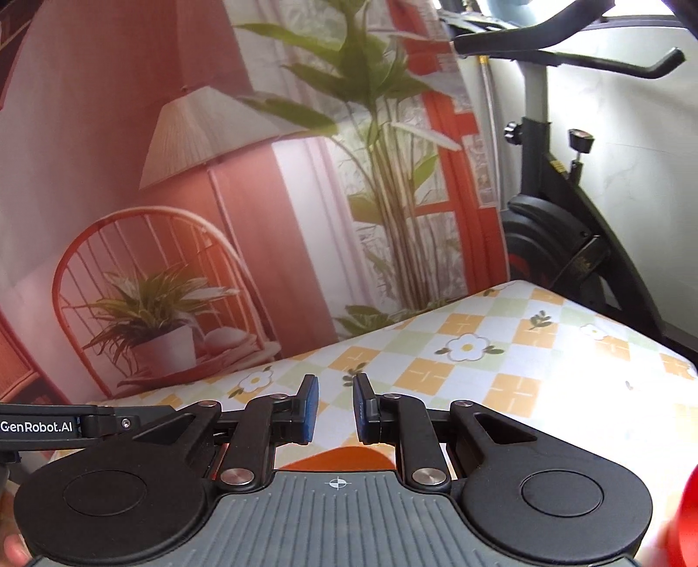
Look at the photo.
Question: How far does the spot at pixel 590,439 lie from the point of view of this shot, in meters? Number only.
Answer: 0.213

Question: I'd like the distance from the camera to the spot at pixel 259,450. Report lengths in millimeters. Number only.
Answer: 66

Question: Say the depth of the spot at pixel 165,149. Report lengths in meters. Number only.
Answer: 0.422

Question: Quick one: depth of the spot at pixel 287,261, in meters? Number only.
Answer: 0.565

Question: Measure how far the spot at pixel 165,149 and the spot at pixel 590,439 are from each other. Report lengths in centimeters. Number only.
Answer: 66.1

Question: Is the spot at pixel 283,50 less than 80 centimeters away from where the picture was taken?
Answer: yes

